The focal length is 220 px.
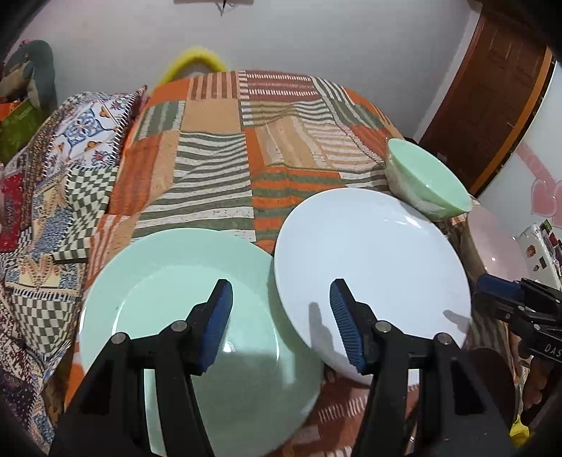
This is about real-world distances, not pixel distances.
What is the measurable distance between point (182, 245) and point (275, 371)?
11.8 cm

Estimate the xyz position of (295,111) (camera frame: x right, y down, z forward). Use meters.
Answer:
(0.029, -0.244, 0.412)

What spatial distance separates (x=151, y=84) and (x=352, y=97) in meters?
1.064

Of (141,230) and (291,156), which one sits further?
(291,156)

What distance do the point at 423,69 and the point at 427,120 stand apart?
593 mm

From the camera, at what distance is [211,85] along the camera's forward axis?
42.4 cm

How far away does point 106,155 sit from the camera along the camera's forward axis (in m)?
0.306

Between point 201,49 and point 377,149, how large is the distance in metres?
1.104

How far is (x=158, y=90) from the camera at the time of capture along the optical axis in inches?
15.97

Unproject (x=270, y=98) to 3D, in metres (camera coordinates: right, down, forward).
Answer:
(-0.025, -0.303, 0.444)

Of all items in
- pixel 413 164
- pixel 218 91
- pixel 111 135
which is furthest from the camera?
pixel 218 91

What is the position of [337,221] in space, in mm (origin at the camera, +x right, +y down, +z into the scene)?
(52, -7, 198)

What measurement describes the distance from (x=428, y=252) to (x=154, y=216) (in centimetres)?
28.5

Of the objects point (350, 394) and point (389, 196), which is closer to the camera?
point (350, 394)

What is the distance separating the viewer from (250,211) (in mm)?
207

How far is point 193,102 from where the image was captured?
393 mm

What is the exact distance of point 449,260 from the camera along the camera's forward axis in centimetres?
17.9

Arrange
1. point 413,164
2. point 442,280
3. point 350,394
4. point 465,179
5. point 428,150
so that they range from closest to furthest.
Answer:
1. point 350,394
2. point 442,280
3. point 413,164
4. point 465,179
5. point 428,150

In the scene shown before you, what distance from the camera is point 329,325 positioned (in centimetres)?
13.4

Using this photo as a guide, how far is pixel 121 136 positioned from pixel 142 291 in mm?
376

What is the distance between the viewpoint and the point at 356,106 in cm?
49.1

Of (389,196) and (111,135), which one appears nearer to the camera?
(389,196)

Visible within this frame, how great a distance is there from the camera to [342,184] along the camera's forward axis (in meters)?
0.256
